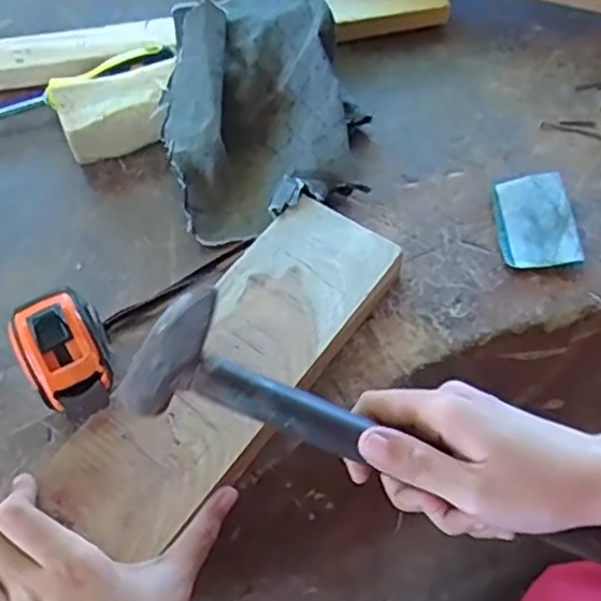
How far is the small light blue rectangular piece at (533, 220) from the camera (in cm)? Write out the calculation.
Opposite edges: (527, 175), (543, 269)
Actual size ≈ 6.3 cm
Size in the image = √((543 - 527)² + (269 - 175)²) = 95 px
Focal length ≈ 690 px
Distance from the camera = focal length × actual size / size in the image = 690 × 6.3 / 95 = 45.8 cm
